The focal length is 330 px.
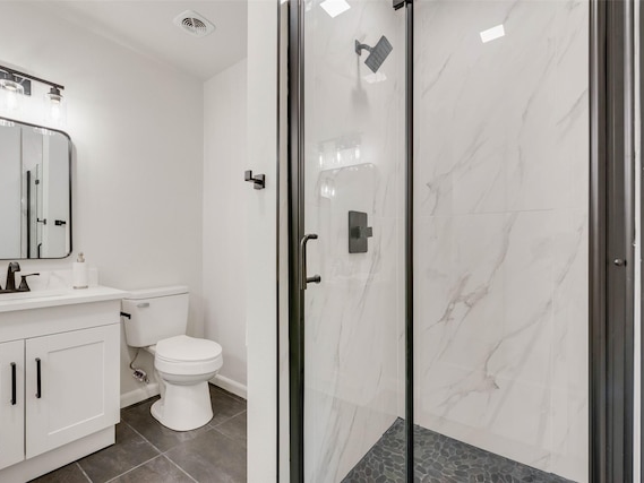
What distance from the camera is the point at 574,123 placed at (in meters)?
1.29

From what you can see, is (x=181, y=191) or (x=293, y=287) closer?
(x=293, y=287)

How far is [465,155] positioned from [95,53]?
228cm

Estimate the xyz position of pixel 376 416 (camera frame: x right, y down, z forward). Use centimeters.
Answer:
(23, 76, 144)

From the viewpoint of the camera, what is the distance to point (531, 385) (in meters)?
1.41

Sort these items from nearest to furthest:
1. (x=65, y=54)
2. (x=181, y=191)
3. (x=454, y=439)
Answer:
(x=454, y=439) < (x=65, y=54) < (x=181, y=191)

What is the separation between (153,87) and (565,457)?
3.08 metres

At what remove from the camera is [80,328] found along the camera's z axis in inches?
63.9

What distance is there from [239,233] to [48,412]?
4.60ft

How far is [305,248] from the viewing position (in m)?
1.02

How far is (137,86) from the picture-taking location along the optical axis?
7.37 ft

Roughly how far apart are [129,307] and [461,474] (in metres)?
2.01

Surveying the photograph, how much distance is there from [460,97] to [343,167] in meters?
0.79

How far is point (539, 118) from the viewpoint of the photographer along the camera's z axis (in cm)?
137

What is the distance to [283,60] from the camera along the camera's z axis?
105 cm

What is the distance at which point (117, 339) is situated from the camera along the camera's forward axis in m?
1.76

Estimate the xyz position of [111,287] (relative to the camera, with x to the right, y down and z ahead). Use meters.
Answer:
(-1.35, 0.30, 2.08)

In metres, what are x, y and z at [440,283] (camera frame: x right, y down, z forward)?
(0.57, 0.20, 1.62)

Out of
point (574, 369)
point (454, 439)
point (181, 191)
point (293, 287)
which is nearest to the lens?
point (293, 287)

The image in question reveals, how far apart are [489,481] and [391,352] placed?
2.03 ft

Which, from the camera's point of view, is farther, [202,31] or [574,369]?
[202,31]

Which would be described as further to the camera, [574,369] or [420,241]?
[420,241]

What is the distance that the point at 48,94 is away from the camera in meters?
1.83
